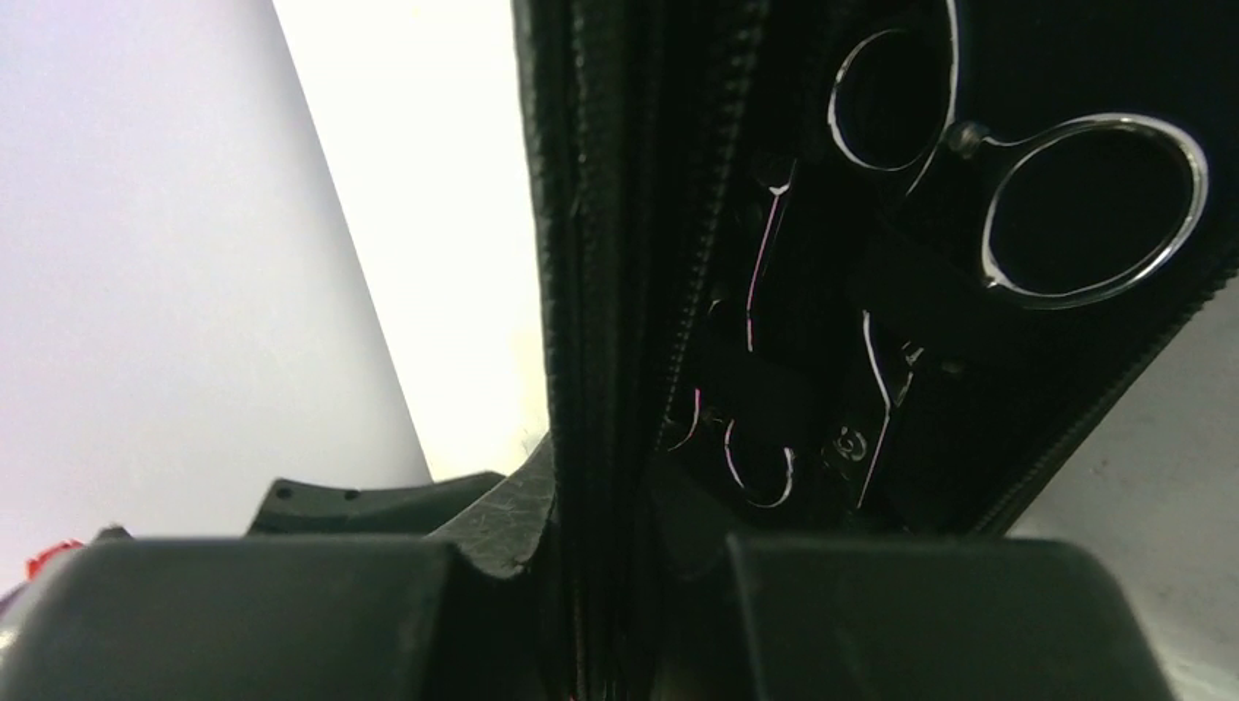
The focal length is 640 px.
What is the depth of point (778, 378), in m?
0.14
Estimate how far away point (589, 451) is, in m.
0.09
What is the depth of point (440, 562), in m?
0.04
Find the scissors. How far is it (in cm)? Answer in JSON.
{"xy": [905, 127], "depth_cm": 10.2}
